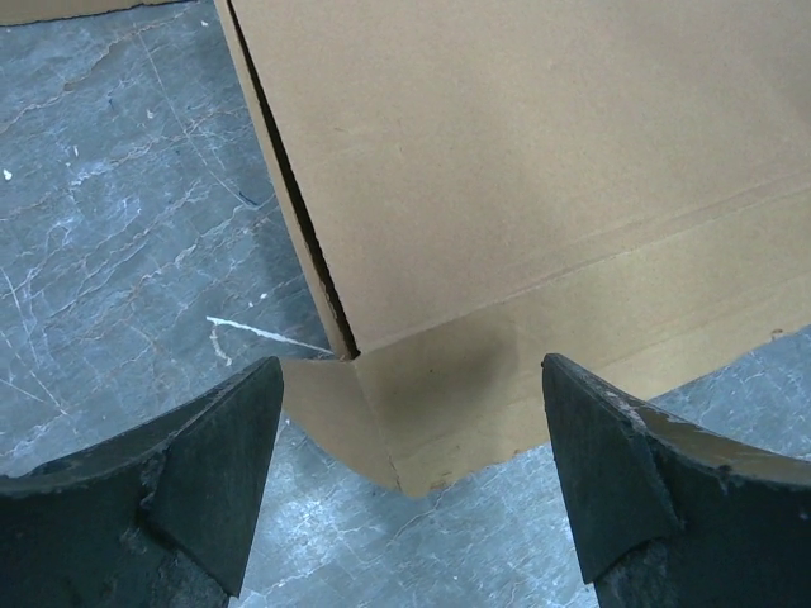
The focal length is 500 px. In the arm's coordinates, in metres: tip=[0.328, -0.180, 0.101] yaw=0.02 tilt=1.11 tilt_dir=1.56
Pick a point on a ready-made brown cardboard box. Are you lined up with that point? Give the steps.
Ready-made brown cardboard box: at (520, 180)
Going straight down, the gripper lands at: (404, 368)
Offset right in the image: about 0.040 m
Offset up in the image: about 0.064 m
Image right, in the arm's axes = (cos(yaw), sin(yaw)) = (cos(0.02), sin(0.02)) = (1.000, 0.020)
Image up, in the arm's axes = (-sin(yaw), cos(yaw)) = (-0.020, 1.000)
Move = offset right * image right + offset up * image up = 0.040 * (1.000, 0.020) + 0.064 * (-0.020, 1.000) = (0.039, 0.065) m
New position = tip + move = (0.328, -0.180) + (0.039, 0.065) = (0.367, -0.115) m
Length of the move = sqrt(0.039^2 + 0.065^2) = 0.076 m
Lined up (within 0.02 m)? 0.076 >= 0.02, so no
